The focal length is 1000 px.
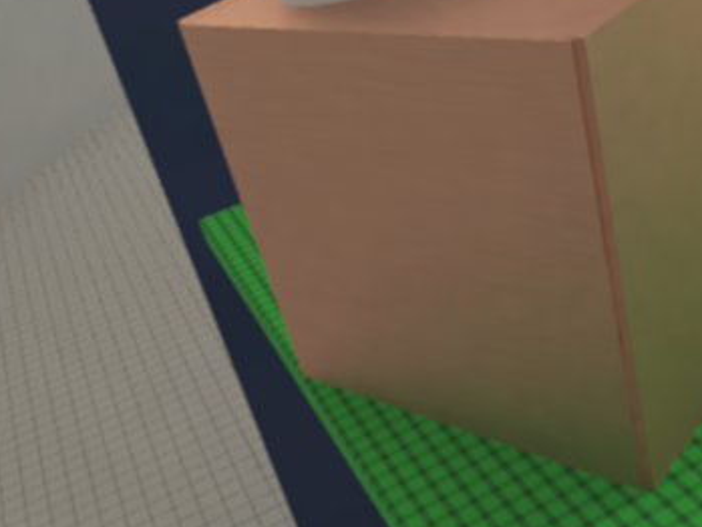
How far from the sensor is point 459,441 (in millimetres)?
676

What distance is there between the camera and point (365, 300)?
68.2cm

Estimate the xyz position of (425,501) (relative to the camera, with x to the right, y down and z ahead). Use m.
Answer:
(0.048, 0.151, 0.637)

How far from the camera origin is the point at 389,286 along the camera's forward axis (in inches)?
25.76

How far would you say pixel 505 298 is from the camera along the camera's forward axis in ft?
1.910

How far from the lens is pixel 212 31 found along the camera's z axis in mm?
636

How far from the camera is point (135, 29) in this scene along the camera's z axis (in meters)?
1.192

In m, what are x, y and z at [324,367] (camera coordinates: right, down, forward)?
(-0.019, 0.078, 0.765)

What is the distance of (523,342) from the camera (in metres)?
0.593

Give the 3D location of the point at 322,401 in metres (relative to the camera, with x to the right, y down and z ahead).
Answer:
(-0.020, 0.103, 0.758)

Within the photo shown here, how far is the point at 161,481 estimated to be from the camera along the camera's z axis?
2020 mm

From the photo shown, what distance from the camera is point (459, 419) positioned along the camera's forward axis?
2.235 feet
